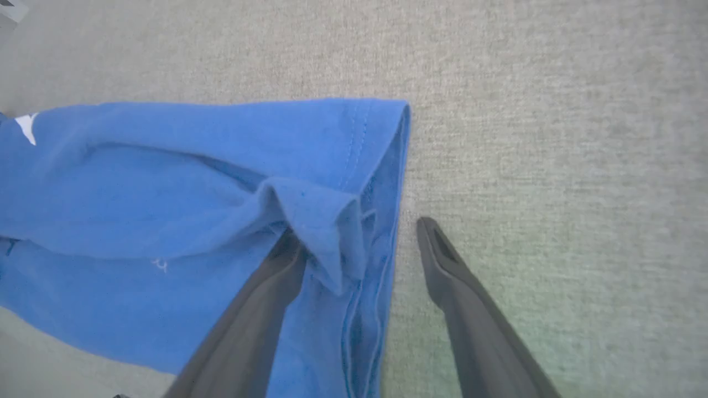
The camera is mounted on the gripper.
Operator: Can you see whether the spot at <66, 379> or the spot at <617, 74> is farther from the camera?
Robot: The spot at <66, 379>.
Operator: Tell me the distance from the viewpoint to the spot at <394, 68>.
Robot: 11.5 cm.
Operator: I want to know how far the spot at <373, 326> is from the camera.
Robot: 10.2 cm.
